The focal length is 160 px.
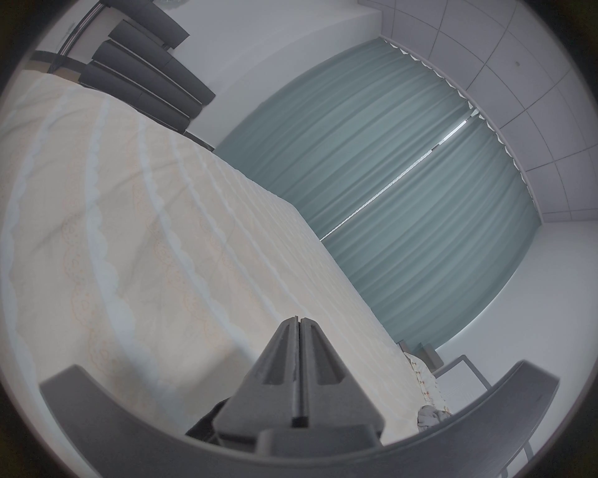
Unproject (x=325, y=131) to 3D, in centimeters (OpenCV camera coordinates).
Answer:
(27.4, -104.4, 137.9)

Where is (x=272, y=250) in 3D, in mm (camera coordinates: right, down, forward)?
(-52, 25, 329)

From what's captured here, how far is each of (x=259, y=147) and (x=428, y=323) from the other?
8.202ft

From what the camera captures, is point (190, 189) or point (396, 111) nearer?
point (190, 189)

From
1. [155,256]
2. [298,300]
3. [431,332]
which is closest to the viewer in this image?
[155,256]

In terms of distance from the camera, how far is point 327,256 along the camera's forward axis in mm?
945

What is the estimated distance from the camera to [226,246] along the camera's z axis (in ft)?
0.672

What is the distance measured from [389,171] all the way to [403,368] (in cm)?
146.7

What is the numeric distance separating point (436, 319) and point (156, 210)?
1.997 meters

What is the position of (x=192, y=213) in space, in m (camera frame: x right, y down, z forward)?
(-0.135, -0.032, 0.184)

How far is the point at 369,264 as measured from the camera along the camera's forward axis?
1323mm

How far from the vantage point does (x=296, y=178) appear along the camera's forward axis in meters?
1.467

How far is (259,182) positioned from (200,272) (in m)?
1.580

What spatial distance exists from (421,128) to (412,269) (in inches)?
53.12

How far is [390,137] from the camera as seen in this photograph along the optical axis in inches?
48.13

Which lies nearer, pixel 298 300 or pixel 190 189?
pixel 190 189

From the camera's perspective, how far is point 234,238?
0.772ft

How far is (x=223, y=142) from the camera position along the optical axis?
1693 mm

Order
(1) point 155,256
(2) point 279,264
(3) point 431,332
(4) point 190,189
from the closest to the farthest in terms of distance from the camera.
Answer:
(1) point 155,256 → (4) point 190,189 → (2) point 279,264 → (3) point 431,332

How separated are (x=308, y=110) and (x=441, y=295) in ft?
7.423

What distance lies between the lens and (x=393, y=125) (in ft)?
3.948

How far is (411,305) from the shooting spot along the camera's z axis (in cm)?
122.6

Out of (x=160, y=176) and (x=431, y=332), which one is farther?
(x=431, y=332)
